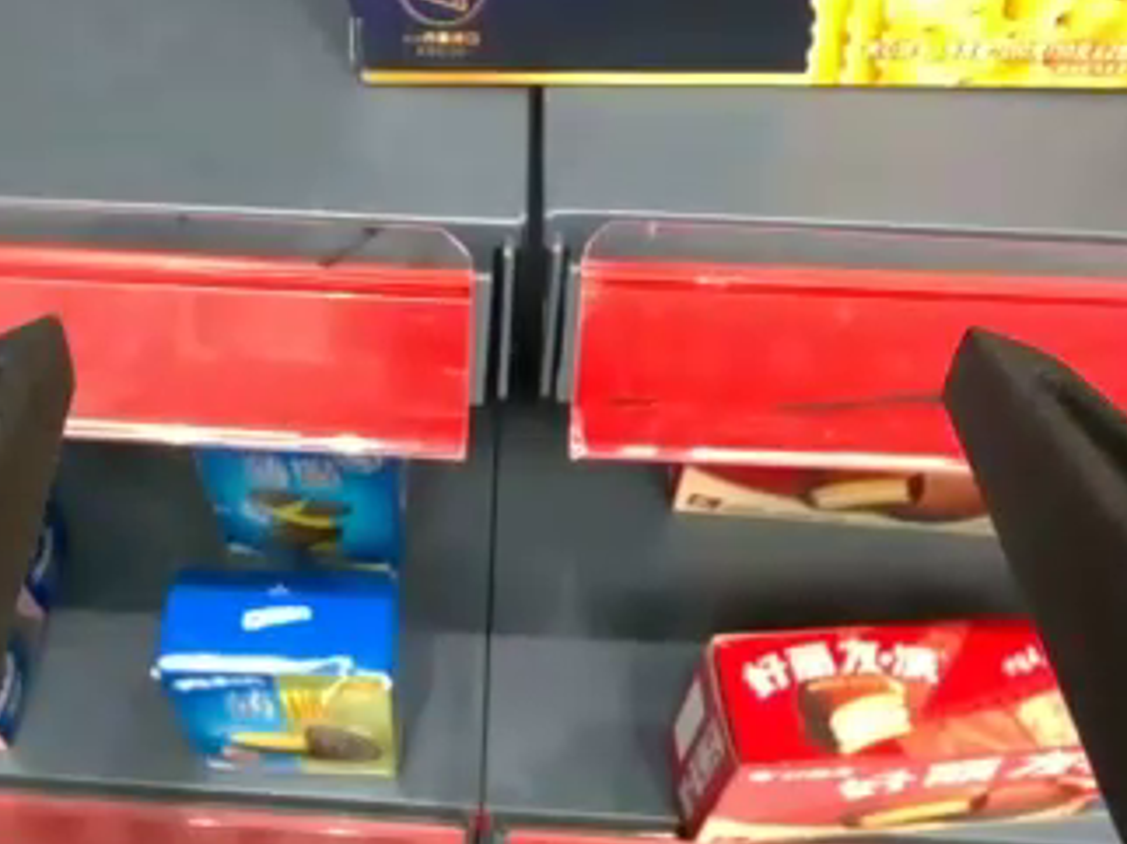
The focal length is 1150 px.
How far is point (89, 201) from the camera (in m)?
0.22
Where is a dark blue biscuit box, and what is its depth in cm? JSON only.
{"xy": [274, 663], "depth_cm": 46.9}
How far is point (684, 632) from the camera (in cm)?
59.3
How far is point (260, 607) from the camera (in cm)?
47.9
